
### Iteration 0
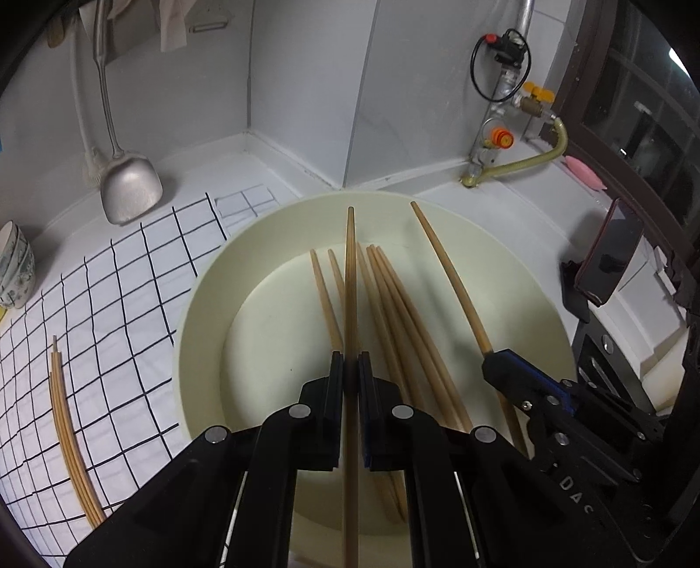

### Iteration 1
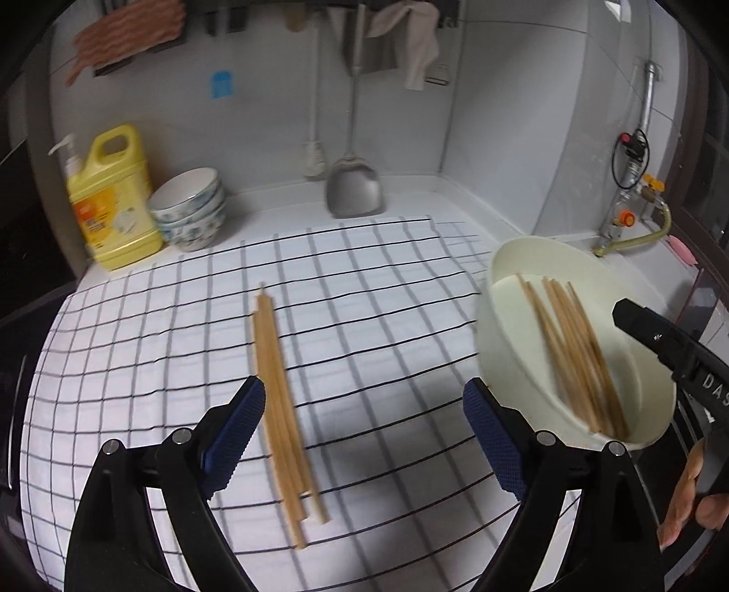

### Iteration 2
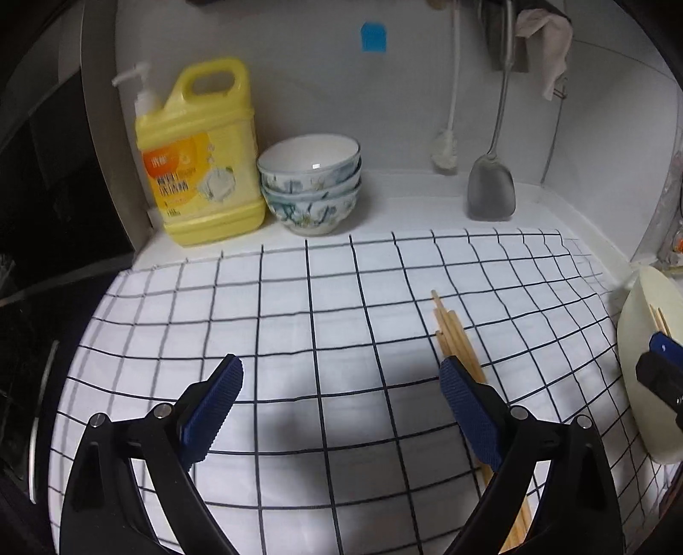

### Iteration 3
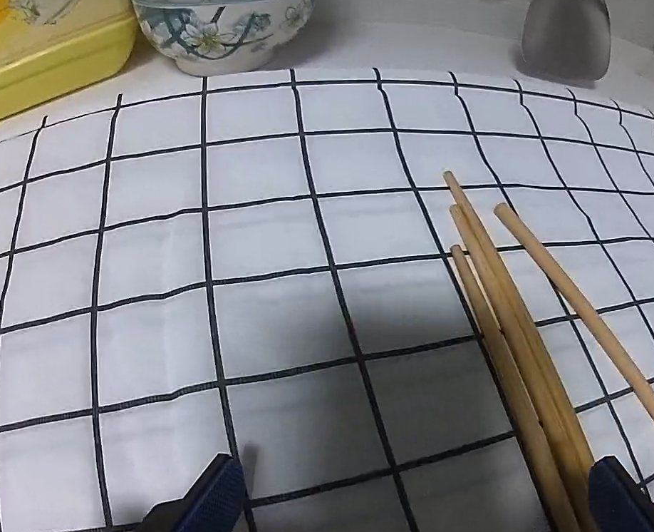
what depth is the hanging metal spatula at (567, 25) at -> approx. 261 millimetres
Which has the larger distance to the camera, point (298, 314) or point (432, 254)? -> point (432, 254)
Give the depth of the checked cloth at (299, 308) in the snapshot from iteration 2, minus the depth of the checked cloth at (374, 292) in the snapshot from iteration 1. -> -98 millimetres
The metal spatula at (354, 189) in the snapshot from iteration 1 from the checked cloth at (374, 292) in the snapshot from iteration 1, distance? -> approx. 184 millimetres
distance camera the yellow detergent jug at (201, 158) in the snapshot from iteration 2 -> approx. 224 millimetres
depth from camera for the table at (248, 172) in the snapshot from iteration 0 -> approx. 370 millimetres
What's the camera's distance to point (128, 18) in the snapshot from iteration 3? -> approx. 216 millimetres
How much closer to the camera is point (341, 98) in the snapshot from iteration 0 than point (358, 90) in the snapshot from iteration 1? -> 143 millimetres
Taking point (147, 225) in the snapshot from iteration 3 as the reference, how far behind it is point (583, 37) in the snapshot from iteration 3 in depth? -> approx. 97 millimetres
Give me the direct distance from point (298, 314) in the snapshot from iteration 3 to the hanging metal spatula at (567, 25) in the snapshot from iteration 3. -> approx. 296 millimetres
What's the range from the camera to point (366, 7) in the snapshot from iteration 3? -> approx. 316 millimetres
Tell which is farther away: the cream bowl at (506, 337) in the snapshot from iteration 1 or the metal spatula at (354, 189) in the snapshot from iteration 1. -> the metal spatula
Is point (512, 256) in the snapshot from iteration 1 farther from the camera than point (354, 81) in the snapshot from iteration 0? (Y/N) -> Y
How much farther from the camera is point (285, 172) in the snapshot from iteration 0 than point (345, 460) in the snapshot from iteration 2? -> 216 millimetres
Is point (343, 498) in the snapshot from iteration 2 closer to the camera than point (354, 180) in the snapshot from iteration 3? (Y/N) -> Y
